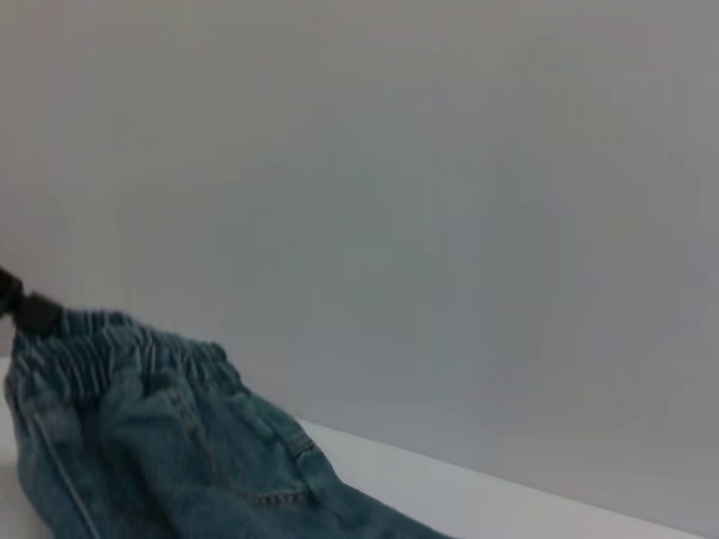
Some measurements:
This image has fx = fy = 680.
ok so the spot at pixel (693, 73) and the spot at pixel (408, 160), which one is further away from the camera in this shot spot at pixel (408, 160)
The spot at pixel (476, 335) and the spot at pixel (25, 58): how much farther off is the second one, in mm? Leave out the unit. 307
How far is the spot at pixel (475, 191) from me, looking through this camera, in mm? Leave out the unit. 486
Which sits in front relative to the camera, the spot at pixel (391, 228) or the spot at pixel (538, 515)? spot at pixel (538, 515)
